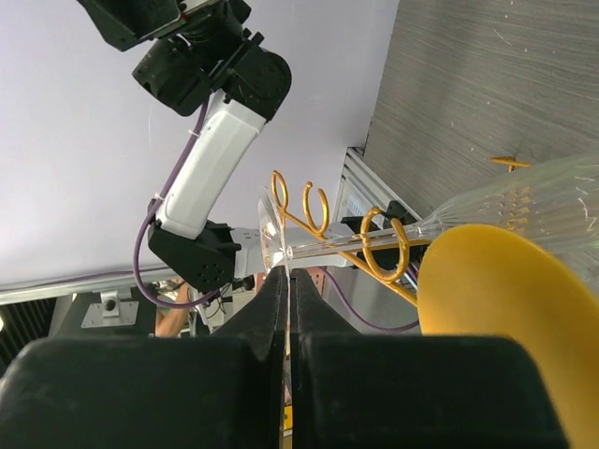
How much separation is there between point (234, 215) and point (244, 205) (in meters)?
0.036

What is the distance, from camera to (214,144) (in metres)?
0.420

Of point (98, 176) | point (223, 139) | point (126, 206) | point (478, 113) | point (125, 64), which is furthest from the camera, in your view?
point (126, 206)

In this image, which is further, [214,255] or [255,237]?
[255,237]

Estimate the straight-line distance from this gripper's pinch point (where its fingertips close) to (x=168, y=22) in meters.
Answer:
0.250

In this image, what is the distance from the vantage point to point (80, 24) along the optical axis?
1.830 feet

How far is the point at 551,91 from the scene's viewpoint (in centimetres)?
41.0

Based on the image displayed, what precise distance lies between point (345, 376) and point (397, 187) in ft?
2.324

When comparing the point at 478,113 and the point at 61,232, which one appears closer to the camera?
the point at 478,113

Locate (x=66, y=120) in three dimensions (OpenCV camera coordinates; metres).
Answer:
(-0.392, -0.187, 0.628)

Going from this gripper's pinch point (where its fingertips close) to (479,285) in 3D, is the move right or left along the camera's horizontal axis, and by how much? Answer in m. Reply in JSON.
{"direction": "right", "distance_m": 0.053}

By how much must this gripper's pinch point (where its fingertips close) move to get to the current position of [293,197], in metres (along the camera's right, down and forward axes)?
(0.000, -0.093, 0.746)

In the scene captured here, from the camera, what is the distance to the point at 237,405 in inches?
1.60

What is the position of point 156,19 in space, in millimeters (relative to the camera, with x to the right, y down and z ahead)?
(-108, -165, 286)

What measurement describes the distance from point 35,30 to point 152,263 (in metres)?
0.499

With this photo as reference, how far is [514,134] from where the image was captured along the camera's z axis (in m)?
0.458

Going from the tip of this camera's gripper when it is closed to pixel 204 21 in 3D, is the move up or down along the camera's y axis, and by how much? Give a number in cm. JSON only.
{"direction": "up", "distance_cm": 20.3}

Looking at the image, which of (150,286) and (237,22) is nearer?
(237,22)

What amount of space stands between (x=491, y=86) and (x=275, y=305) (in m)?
0.510

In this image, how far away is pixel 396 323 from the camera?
75.9 cm

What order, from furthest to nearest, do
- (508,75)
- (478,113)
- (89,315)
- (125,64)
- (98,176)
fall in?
(89,315) > (98,176) > (125,64) > (478,113) > (508,75)

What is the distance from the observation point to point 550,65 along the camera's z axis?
0.408m

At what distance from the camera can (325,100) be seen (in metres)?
0.771

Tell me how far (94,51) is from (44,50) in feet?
0.229

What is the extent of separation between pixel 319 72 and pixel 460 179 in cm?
35.7

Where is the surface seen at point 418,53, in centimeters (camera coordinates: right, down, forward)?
(20.6, -29.0, 60.4)

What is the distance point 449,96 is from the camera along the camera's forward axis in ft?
1.810
